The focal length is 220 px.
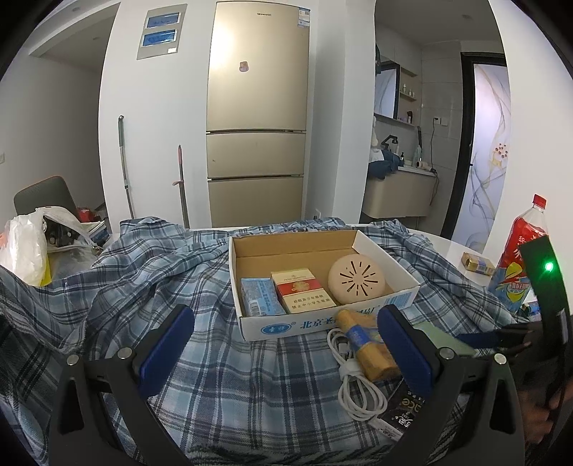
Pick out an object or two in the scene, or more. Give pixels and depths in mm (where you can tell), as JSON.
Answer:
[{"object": "red cigarette pack", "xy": [301, 290], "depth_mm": 268}, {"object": "black packet", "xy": [403, 412], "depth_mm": 122}, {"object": "red drink bottle", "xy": [519, 251]}, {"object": "blue tissue pack", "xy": [260, 296], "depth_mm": 246}, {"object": "round beige disc", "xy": [356, 278], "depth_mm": 285}, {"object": "small gold box", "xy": [476, 263]}]

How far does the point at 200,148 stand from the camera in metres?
1.385

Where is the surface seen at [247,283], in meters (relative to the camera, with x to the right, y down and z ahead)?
(-0.049, 0.052, 0.269)

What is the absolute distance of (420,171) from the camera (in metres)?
1.475

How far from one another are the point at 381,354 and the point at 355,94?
55.98 inches

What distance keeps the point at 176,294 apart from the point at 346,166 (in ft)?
4.233

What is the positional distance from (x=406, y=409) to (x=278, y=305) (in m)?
0.173

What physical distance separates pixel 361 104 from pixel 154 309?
146.0cm

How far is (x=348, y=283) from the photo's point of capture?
280 mm

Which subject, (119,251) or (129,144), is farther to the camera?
(129,144)

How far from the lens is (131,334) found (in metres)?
0.193

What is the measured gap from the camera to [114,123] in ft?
3.492

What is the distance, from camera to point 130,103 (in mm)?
1047

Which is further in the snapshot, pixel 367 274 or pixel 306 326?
pixel 367 274

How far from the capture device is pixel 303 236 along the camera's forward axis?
0.384 metres

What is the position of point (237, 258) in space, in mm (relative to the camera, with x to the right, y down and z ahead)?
(-82, 28, 362)

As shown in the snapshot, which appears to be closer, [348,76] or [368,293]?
[368,293]

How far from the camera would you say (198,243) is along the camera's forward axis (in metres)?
0.396
